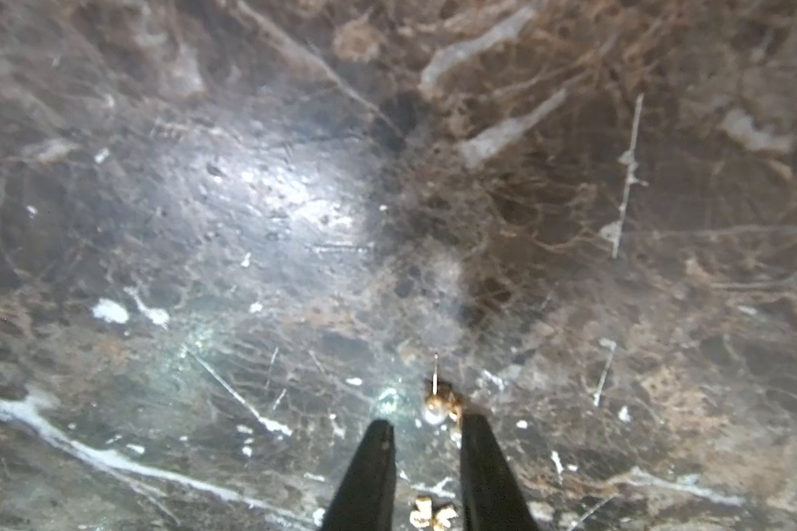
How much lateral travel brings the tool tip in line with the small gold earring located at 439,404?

right by 0.3 cm

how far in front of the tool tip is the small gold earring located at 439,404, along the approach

roughly 2.0 cm

